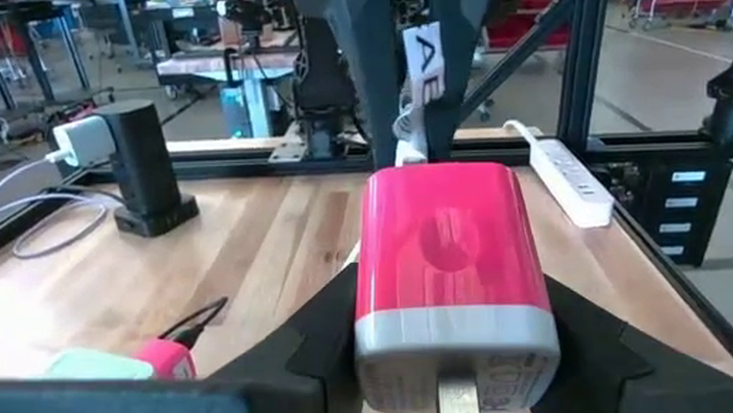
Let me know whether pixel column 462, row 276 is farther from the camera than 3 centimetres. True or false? true
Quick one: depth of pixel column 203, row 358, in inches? 14.7 inches
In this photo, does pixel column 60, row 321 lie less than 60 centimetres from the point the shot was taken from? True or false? true
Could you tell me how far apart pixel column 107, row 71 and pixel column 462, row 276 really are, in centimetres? 529.1 centimetres
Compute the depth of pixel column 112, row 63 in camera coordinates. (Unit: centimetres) 464.8 centimetres
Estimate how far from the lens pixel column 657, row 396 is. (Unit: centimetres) 5.0 centimetres
